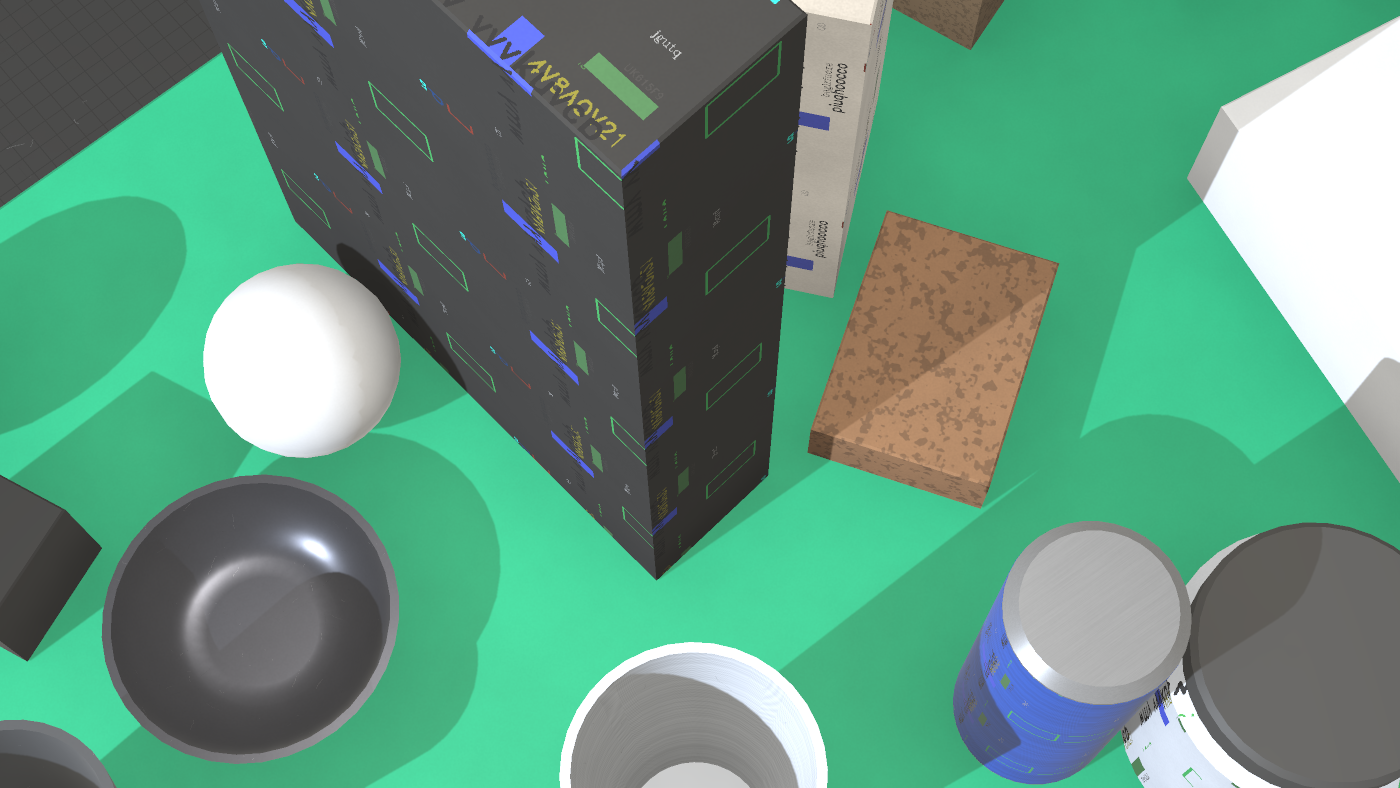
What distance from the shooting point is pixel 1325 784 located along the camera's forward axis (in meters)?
0.595

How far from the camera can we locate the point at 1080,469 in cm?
73.4

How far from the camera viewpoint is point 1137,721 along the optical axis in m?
0.670

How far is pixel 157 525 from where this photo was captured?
703mm

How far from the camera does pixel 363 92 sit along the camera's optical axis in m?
0.547

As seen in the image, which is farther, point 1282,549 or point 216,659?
point 216,659

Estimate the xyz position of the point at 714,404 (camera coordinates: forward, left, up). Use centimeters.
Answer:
(61.1, -0.4, -0.3)

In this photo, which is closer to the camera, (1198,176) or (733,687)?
(733,687)

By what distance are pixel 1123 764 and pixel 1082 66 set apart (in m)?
0.266

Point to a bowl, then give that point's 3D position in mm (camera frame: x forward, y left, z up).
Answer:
(250, 619), at (712, 154, -77)

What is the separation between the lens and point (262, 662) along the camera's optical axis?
2.319 feet

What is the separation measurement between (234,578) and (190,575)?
1.5cm

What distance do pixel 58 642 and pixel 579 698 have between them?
18.1 cm

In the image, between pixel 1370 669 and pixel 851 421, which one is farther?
pixel 851 421

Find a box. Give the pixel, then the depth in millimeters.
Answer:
(558, 218), 488 millimeters

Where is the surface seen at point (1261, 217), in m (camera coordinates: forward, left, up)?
(0.733, -0.198, 0.062)

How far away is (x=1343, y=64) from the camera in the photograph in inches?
28.60

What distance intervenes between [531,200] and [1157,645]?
0.218 metres

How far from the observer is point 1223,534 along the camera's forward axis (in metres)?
0.726
